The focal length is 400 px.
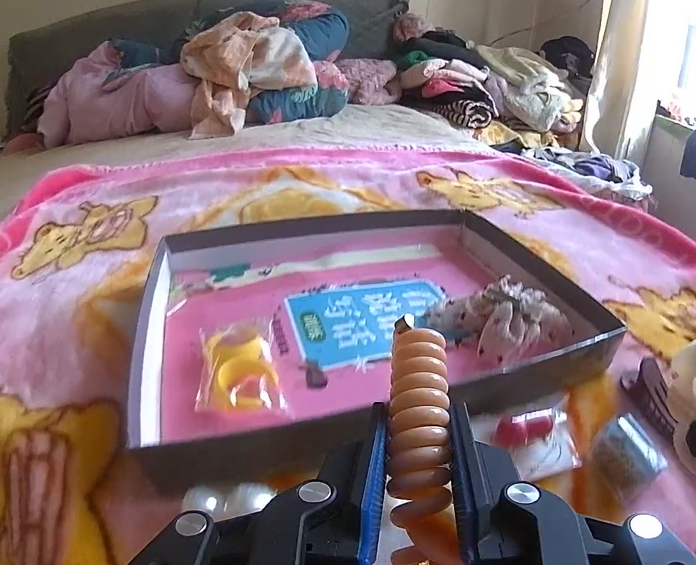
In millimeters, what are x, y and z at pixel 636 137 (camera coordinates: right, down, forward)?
(1292, -721, 1441)

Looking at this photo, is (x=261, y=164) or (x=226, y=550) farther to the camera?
(x=261, y=164)

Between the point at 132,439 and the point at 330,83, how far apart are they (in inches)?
47.96

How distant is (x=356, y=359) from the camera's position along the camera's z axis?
0.824ft

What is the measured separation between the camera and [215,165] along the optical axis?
0.636 m

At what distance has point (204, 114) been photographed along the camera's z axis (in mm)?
1025

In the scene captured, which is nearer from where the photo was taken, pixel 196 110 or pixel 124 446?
pixel 124 446

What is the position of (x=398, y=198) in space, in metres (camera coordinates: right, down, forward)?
(0.067, -0.117, 0.551)

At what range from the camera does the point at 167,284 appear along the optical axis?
12.42 inches

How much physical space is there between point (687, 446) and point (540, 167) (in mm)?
692

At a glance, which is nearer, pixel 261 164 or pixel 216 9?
pixel 261 164

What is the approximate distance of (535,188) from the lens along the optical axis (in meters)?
0.615

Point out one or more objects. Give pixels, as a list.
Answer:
- grey shallow box (352, 433)

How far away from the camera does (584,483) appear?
17.4cm

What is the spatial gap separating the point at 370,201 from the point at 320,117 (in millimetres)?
829

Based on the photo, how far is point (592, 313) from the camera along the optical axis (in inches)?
10.09

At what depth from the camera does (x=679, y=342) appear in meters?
0.265

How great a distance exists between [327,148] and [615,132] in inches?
60.00
